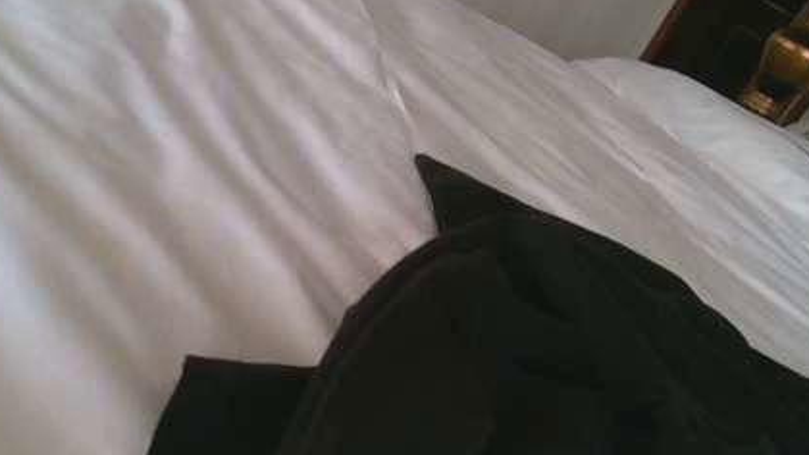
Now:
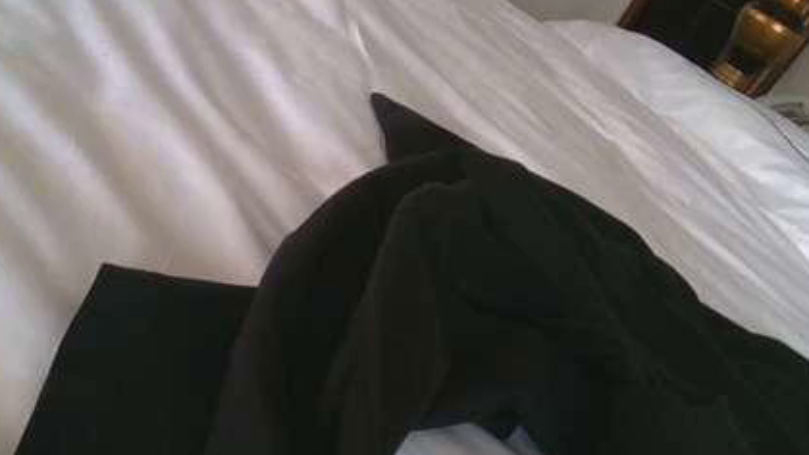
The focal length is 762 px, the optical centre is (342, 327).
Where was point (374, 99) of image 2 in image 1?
[419, 160]
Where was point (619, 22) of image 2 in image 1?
[644, 54]
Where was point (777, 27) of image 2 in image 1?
[806, 54]
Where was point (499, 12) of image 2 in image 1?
[529, 56]
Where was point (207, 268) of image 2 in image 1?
[277, 348]
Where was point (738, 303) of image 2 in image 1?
[788, 346]
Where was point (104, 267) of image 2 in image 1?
[189, 358]
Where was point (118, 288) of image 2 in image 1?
[201, 377]
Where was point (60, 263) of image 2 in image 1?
[145, 354]
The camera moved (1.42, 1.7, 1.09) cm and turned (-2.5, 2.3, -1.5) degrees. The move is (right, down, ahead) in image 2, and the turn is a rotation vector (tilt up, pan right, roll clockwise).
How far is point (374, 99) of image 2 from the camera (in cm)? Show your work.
Same point in image 1: (419, 160)
Lens distortion: small
Without the rotation = (419, 160) rotated by (2.5, -2.3, 1.5) degrees = (394, 127)
Disparity in y = 127 − 99 = 28 px
Pixels from centre = 127 − 327 = -200 px
Depth = (focal length × move down − pixels from centre × move ahead) / disparity = (762 × 1.7 − (-200) × 1.09) / 28 = (1295.4 − (-218)) / 28 = 1513.4 / 28 = 54.1 cm
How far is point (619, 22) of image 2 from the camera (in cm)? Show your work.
Same point in image 1: (644, 54)
Lens distortion: small
Without the rotation = (644, 54) rotated by (2.5, -2.3, 1.5) degrees = (621, 28)
Disparity in y = 28 − 22 = 6 px, too small to triangulate
Estimated depth ≈ 342.6 cm
